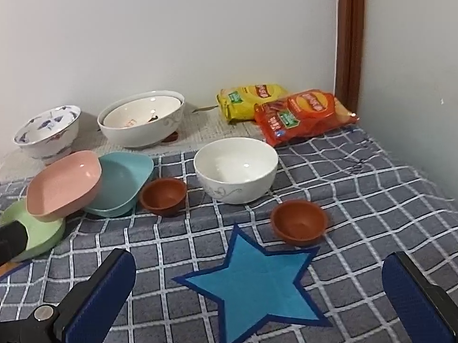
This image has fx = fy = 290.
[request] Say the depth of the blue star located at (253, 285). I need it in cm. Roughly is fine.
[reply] About 31 cm.
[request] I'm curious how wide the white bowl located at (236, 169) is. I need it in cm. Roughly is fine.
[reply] Probably around 12 cm.
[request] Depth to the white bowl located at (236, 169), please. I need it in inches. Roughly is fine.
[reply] Maybe 18 in.
